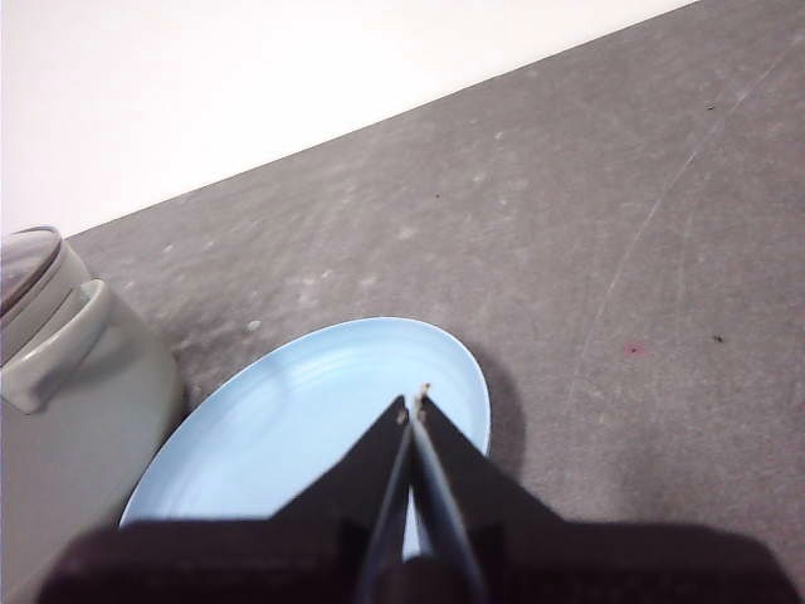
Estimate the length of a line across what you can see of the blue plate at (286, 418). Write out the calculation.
Real span ≈ 19.1 cm
Edge pixels: (150, 465), (478, 368)
Apparent span = sqrt((478 - 150)^2 + (465 - 368)^2) = 342 px
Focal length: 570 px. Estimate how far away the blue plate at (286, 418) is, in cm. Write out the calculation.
Distance from the camera = focal length * real span / apparent span = 570 * 19.1 / 342 = 31.8 cm
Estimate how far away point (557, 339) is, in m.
0.307
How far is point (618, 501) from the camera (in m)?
0.224
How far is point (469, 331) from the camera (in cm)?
34.2
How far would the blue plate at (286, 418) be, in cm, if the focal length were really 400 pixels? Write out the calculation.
Distance from the camera = focal length * real span / apparent span = 400 * 19.1 / 342 = 22.3 cm
